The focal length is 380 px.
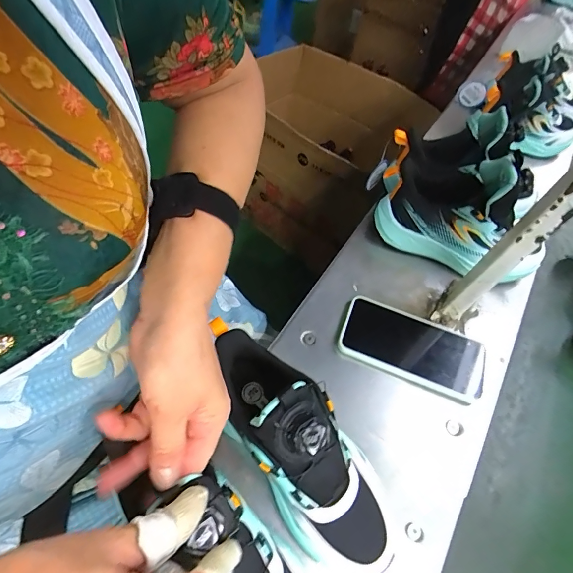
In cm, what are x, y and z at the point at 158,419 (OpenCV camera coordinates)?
(-7.7, 8.0, 22.8)

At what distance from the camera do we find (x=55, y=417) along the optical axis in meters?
0.225

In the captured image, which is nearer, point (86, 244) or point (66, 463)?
point (86, 244)

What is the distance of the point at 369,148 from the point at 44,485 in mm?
1187

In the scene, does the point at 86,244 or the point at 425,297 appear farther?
the point at 425,297

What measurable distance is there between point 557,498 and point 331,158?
773 millimetres

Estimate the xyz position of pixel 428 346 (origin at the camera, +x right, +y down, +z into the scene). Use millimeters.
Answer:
(160, 68, 427)

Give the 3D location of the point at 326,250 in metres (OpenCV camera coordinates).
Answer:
(0.110, -0.099, 1.030)

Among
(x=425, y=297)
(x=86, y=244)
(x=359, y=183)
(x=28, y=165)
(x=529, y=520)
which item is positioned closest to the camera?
(x=28, y=165)

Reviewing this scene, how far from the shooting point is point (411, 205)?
1.502 ft

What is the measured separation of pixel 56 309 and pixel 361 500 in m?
0.270

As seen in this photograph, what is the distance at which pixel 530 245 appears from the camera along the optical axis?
1.093 feet

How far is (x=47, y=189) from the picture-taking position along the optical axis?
5.49 inches

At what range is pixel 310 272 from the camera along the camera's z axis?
3.636 ft

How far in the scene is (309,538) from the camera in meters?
0.303

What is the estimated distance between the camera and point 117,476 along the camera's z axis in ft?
0.827

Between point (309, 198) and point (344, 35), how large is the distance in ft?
3.767

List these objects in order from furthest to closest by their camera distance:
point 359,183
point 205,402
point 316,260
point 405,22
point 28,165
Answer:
point 405,22 → point 316,260 → point 359,183 → point 205,402 → point 28,165

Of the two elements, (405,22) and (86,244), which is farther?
(405,22)

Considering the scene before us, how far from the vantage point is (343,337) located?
1.370ft

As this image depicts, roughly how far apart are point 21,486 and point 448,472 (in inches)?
13.89

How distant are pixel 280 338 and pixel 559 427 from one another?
1.089ft

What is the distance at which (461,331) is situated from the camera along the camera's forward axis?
0.454 metres
